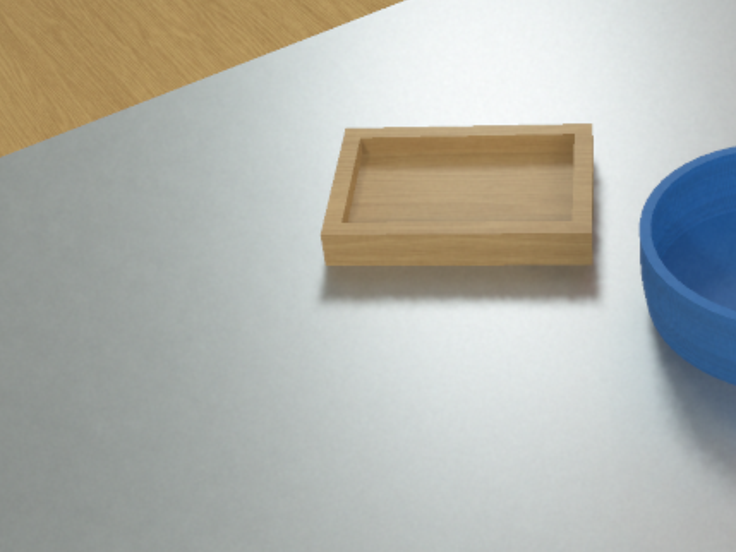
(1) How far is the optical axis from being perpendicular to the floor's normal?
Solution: 40°
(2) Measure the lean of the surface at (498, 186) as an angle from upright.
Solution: 90°
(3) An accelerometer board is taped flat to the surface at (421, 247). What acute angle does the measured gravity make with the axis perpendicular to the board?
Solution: 90°
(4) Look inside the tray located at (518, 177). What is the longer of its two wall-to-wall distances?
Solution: 3.3 in
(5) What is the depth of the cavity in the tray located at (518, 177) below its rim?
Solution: 0.3 in
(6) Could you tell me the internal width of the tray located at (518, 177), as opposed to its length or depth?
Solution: 2.1 in
